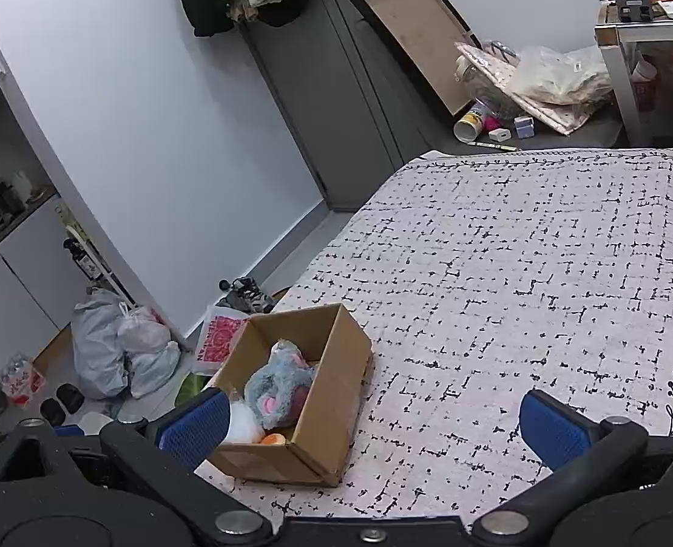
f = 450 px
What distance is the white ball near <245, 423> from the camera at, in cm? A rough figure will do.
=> roughly 50 cm
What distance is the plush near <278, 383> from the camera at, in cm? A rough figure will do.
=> roughly 51 cm
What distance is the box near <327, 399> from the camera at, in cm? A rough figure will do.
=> roughly 45 cm
